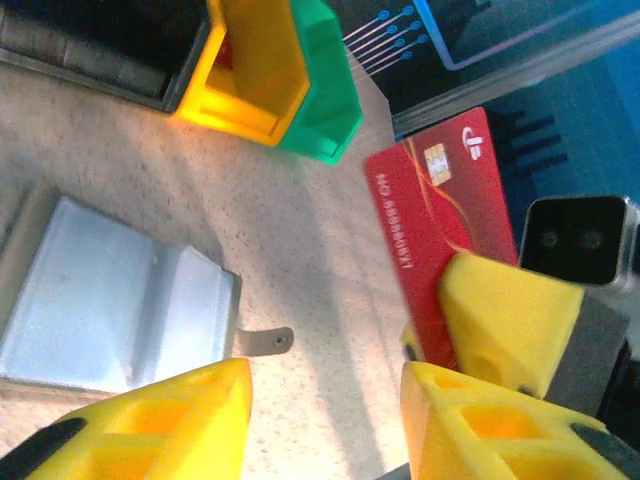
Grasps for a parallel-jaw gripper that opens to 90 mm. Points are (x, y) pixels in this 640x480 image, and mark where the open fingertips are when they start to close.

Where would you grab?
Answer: [[254, 376], [267, 313]]

